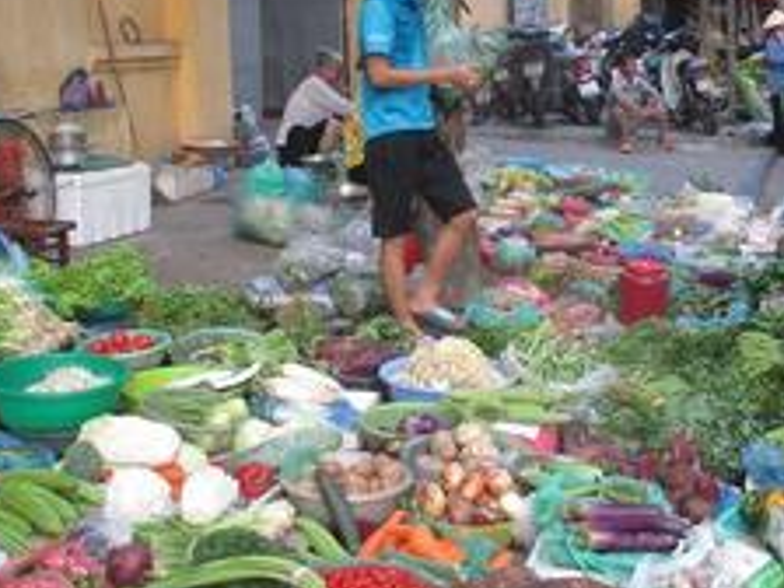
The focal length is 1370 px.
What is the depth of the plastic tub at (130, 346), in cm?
542.2
